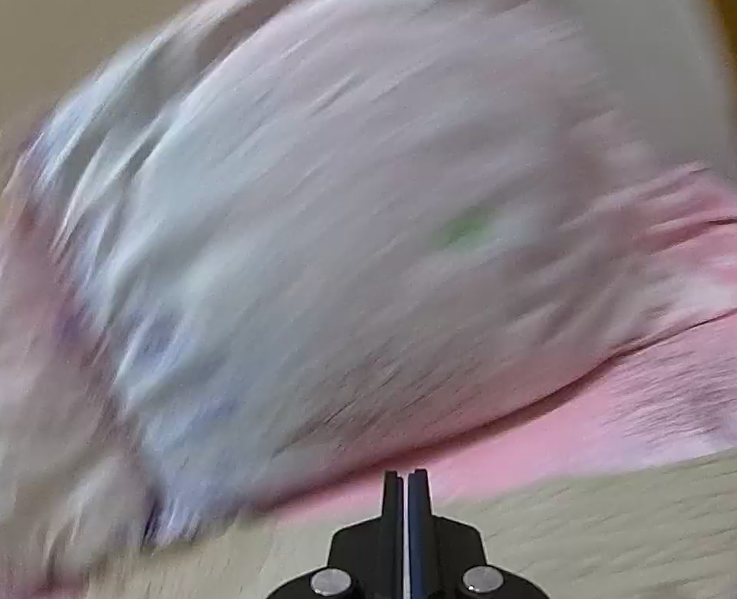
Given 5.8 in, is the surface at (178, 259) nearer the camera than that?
no

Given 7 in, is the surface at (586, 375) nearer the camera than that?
no

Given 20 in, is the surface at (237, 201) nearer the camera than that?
yes

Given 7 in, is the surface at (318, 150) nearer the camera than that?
no

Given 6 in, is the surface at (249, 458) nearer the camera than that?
no

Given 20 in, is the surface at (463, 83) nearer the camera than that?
yes

